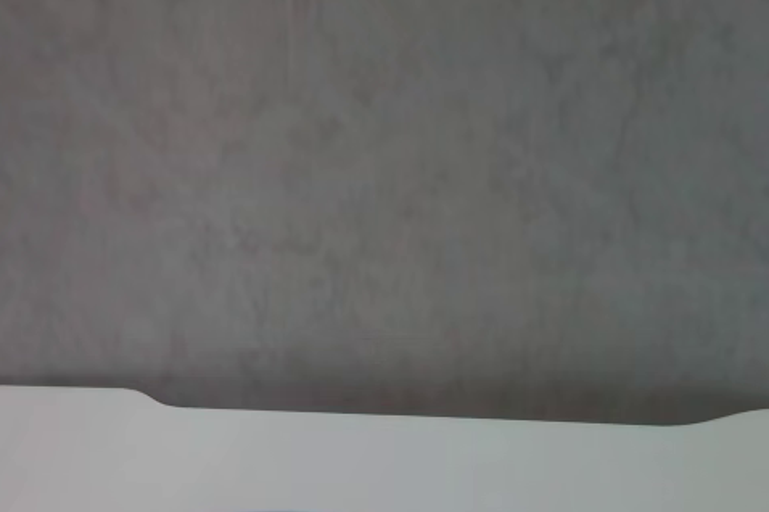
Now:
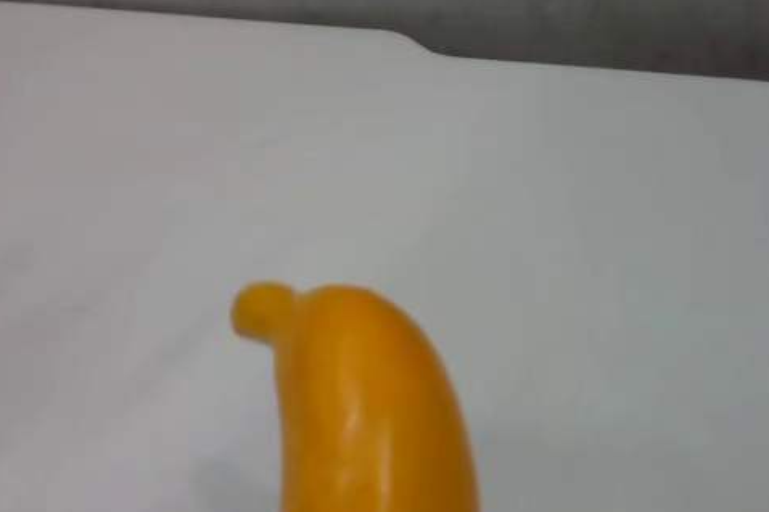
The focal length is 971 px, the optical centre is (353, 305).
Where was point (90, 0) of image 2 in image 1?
out of view
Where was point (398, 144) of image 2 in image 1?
[132, 480]
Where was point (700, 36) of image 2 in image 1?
[371, 383]
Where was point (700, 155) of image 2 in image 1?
[372, 473]
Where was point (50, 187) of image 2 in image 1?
out of view
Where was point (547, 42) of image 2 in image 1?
[258, 392]
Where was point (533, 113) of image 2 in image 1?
[245, 448]
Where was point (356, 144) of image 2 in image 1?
[94, 483]
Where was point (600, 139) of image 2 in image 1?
[298, 465]
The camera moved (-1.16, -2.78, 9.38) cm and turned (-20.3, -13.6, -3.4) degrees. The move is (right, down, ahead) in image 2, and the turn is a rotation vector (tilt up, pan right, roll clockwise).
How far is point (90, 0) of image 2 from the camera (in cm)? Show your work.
In image 1: out of view, so can't triangulate
Depth by eye ≈ 73.3 cm
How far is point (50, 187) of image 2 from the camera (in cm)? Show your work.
In image 1: out of view, so can't triangulate
Depth by eye ≈ 51.8 cm
